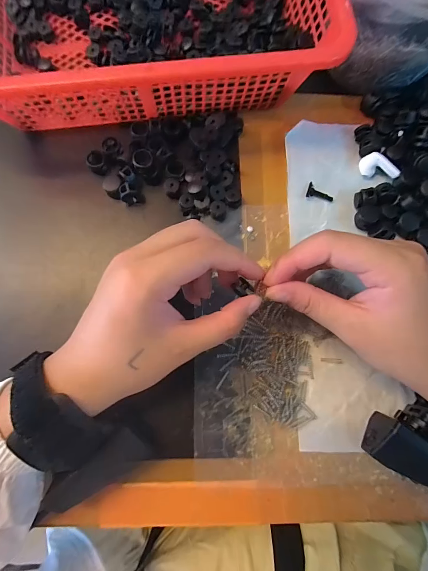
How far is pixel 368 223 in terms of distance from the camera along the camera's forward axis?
0.805 ft

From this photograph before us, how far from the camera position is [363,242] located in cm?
16.2

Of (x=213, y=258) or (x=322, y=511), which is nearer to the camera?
(x=213, y=258)

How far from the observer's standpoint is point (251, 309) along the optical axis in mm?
186

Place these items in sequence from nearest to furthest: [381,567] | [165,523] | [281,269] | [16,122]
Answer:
[281,269] → [165,523] → [16,122] → [381,567]

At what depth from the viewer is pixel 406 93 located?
0.858 ft

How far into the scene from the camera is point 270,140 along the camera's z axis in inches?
10.77

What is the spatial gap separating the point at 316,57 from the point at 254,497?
31.4cm

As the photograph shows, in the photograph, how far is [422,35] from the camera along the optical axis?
0.258 meters

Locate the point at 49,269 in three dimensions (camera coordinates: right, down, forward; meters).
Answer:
(-0.137, -0.013, 0.245)

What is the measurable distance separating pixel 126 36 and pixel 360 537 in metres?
0.563

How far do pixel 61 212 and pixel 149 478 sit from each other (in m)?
0.223

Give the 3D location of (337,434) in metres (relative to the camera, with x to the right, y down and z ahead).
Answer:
(0.093, 0.112, 0.223)

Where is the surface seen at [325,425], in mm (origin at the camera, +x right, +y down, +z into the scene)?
(84, 106, 225)

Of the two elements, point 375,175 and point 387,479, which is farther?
point 375,175

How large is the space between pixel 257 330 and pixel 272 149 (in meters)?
0.162

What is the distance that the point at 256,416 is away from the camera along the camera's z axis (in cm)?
22.4

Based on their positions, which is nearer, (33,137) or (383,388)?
(383,388)

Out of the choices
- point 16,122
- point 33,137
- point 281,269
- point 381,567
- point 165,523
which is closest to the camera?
point 281,269

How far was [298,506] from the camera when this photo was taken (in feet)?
0.697

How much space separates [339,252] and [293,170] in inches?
4.92

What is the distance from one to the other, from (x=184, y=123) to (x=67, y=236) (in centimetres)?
14.1

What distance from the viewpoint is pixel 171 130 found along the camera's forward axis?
0.863 ft
